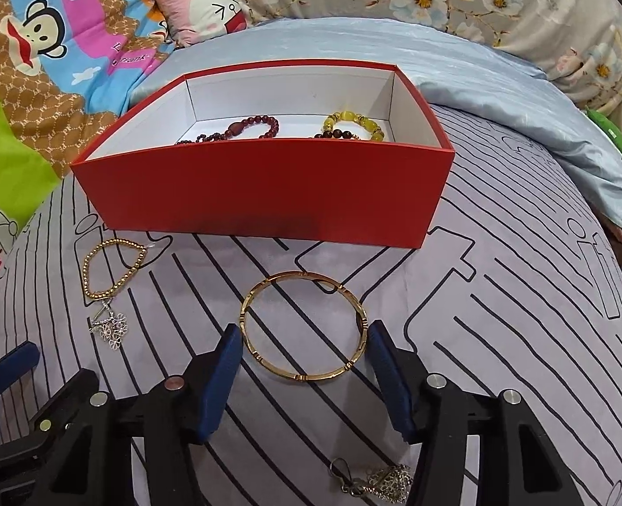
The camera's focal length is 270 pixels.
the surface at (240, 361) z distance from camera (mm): 116
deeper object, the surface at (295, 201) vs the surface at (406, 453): surface at (295, 201)
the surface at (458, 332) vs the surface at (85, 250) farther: surface at (85, 250)
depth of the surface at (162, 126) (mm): 219
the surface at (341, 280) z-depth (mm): 140
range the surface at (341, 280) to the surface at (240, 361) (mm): 64
